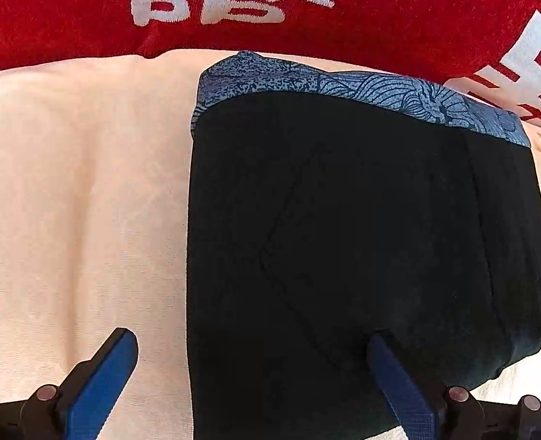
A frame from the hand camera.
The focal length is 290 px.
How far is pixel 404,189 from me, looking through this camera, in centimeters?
13.2

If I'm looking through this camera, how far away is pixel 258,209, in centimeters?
11.7

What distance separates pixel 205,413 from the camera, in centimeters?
9.2

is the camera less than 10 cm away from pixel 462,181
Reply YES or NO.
NO

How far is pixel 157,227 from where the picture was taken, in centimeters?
18.3

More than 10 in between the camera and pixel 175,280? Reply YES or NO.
NO

